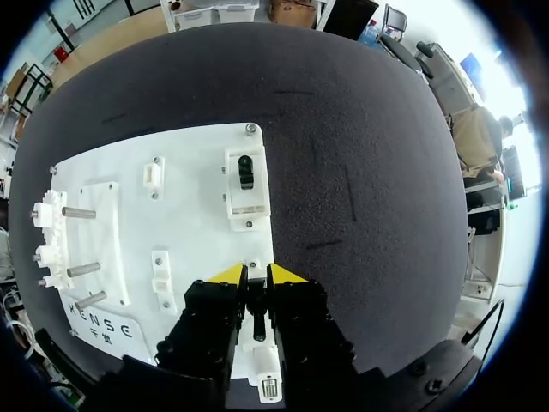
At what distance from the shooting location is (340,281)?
152 millimetres

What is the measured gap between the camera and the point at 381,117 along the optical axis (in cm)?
18.6

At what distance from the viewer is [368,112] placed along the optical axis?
0.184 meters

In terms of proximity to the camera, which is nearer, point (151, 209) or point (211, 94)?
point (151, 209)

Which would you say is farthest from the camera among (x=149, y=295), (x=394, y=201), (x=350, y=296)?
(x=394, y=201)

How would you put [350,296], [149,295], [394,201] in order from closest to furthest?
[149,295] < [350,296] < [394,201]

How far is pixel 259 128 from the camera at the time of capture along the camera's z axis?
0.499ft

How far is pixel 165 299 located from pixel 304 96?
0.242 m

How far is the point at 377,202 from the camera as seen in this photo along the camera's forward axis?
16.7 centimetres

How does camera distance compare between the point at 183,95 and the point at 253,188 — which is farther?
the point at 183,95

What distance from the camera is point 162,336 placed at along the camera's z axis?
117 mm

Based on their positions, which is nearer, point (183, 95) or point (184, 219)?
point (184, 219)

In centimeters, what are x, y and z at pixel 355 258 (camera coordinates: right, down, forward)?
(9.0, 5.7, 15.7)

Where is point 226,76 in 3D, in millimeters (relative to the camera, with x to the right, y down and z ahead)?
(-43, -139, 166)

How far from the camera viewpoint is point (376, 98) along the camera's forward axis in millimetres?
191

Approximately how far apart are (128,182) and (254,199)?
0.391 ft

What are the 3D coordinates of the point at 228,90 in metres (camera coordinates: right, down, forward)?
(-0.038, -0.116, 0.164)

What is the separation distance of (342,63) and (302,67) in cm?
7.9

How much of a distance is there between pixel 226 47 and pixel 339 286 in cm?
31.3

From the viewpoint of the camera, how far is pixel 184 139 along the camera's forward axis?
0.143 m

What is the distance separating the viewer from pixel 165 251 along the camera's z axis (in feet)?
0.422

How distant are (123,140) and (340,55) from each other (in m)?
0.317

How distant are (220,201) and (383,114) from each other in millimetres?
235
